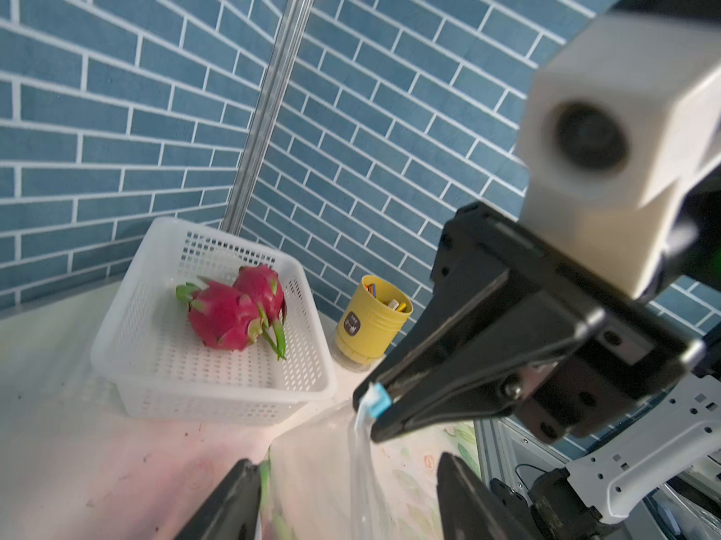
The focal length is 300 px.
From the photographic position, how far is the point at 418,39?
57.3 centimetres

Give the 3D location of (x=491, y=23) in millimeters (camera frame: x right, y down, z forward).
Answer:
(218, -386, 543)

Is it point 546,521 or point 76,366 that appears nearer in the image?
point 76,366

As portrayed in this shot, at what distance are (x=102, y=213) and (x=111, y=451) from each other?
317 millimetres

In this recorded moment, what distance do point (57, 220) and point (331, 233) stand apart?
464 mm

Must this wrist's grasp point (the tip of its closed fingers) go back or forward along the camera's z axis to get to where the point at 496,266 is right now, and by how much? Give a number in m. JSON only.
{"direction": "forward", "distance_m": 0.036}

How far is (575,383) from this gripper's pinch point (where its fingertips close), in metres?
0.099

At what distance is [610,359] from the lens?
11.9 centimetres

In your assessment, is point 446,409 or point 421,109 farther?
point 421,109

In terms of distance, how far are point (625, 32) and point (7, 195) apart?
51.6 centimetres

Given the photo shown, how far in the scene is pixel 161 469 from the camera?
0.999 feet

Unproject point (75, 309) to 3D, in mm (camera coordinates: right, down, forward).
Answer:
(-397, 51, 401)

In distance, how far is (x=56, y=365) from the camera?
334 mm

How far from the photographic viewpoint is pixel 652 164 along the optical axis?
0.068 meters

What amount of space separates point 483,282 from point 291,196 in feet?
2.114

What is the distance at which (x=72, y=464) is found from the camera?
0.271 meters

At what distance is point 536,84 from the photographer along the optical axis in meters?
0.080

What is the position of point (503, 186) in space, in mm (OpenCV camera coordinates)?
(272, -146, 601)

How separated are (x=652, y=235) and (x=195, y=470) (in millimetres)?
417

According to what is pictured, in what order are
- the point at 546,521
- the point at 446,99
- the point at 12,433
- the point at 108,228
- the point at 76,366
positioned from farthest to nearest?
the point at 446,99, the point at 108,228, the point at 546,521, the point at 76,366, the point at 12,433

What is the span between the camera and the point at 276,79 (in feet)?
2.071

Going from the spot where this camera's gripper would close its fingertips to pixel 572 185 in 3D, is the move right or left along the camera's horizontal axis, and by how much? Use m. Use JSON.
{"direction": "right", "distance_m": 0.061}

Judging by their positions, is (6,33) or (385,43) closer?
(6,33)

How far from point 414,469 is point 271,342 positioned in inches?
11.79

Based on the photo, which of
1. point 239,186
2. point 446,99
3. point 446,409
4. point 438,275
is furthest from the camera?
point 239,186

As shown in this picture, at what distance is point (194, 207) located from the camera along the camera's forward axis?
61.6cm

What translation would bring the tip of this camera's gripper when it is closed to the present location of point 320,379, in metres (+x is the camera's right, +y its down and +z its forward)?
(-0.051, 0.082, 0.306)
